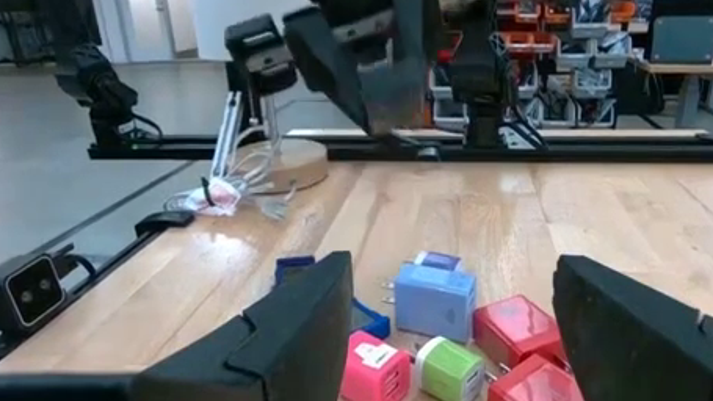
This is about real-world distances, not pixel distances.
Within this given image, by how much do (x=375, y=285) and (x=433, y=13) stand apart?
0.239 meters

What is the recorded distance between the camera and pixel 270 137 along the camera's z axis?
735mm

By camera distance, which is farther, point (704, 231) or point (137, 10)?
point (137, 10)

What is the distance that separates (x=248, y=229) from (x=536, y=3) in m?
2.112

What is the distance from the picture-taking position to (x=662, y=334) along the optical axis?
6.4 cm

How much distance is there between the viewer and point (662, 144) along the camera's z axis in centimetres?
71.3

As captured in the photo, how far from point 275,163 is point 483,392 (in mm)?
448

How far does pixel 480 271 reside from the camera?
46.2 centimetres

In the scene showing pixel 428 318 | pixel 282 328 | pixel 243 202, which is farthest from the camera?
pixel 243 202

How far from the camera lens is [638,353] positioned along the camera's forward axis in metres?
0.070

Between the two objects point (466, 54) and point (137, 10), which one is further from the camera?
point (137, 10)

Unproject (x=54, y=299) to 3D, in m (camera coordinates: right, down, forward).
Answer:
(-0.252, 0.083, 0.448)

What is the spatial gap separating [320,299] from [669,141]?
31.93 inches

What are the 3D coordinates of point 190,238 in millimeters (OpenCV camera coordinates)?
(-179, 41, 569)

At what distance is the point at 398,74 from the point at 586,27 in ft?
7.176

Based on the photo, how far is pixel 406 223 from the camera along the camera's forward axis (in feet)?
1.875

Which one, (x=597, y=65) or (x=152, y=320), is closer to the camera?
(x=152, y=320)

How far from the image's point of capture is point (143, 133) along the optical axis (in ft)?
2.993

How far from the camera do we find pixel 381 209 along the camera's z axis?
614mm

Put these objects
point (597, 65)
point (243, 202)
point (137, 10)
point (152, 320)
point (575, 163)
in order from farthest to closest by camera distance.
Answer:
1. point (137, 10)
2. point (597, 65)
3. point (575, 163)
4. point (243, 202)
5. point (152, 320)

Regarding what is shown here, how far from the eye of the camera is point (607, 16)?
212.2 centimetres

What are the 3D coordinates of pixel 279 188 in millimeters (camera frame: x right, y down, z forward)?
(-98, -16, 668)

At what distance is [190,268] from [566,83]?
2192 millimetres
